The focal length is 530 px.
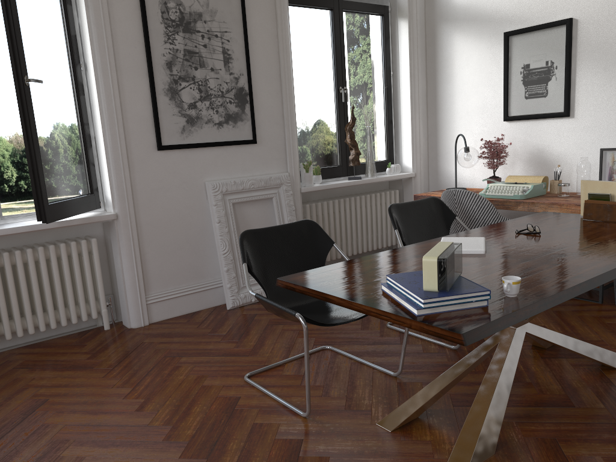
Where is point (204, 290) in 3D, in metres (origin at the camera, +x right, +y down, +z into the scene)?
(-0.87, 0.40, 4.47)

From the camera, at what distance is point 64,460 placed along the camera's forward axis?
2.41 m

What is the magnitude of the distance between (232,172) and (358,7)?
2.34 metres

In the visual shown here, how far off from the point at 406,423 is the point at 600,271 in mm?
1095

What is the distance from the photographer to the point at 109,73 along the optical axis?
3.79 m

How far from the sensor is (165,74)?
4052 mm

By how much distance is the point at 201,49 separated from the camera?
4205 mm

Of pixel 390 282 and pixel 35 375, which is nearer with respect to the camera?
pixel 390 282

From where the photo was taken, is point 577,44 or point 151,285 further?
point 577,44

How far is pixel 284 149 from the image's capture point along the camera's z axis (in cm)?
480

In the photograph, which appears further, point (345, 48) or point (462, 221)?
point (345, 48)

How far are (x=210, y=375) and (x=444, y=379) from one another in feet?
4.58

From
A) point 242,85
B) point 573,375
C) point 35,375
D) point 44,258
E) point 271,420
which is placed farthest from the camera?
point 242,85

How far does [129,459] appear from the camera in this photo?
94.0 inches

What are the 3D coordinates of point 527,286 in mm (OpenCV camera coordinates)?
(837, 165, 2029)

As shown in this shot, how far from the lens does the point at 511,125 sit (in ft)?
16.8

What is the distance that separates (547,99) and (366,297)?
3671mm

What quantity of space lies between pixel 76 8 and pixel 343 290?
3.16 m

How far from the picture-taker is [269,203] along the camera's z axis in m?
4.77

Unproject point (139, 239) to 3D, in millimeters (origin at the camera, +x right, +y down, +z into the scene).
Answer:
(-1291, -22, 4094)

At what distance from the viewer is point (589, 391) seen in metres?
2.71

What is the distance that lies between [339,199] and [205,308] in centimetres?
182

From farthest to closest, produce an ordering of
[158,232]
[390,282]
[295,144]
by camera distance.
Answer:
[295,144] → [158,232] → [390,282]
